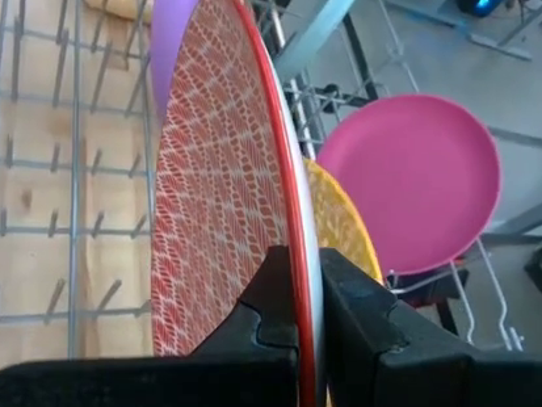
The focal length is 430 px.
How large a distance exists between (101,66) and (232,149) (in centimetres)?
37.3

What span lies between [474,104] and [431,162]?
2388mm

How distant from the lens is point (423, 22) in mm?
2727

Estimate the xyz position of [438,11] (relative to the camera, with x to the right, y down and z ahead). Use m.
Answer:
(1.126, -1.288, 2.802)

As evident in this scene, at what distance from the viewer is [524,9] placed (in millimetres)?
3211

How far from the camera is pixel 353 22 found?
237.1cm

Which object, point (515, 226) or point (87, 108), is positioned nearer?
point (87, 108)

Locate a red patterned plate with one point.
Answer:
[217,160]

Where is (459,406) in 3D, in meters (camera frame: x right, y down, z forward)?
(0.017, 0.018, 0.038)

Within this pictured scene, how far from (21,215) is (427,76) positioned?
2.466 m

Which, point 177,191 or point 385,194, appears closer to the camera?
point 177,191

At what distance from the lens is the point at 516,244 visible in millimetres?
2037

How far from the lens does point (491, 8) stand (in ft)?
9.798

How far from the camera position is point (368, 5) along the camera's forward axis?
2542 mm

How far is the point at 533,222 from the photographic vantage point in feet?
6.106

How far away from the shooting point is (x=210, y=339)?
6.5 cm

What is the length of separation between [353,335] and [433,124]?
42.0cm

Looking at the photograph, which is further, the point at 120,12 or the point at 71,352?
the point at 120,12
